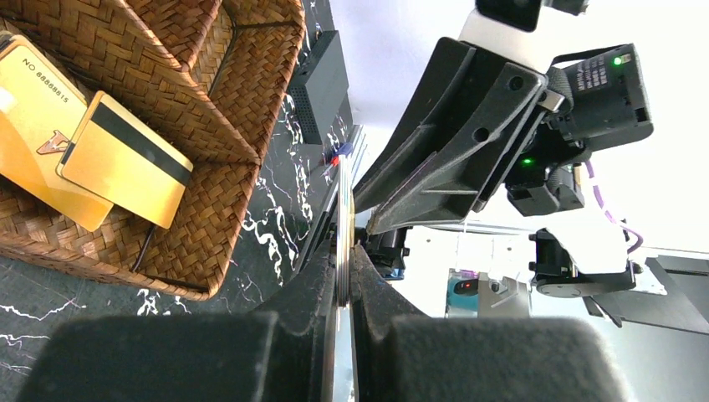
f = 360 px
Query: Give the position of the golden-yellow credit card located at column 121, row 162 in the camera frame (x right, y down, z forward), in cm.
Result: -13.8, -2.5, 21.8
